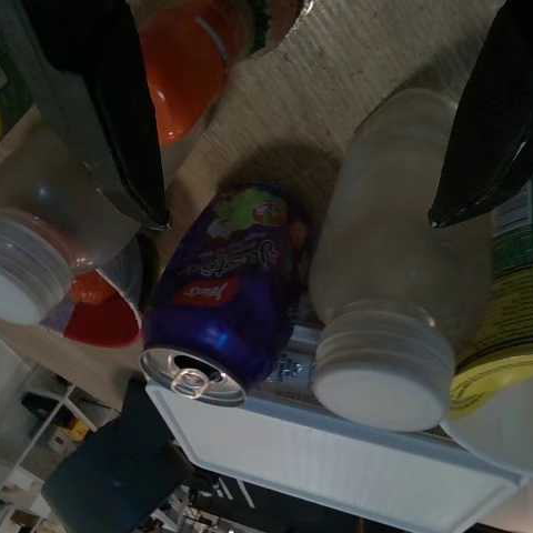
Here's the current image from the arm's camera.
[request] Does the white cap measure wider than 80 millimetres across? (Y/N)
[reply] N.
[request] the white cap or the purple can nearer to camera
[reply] The white cap.
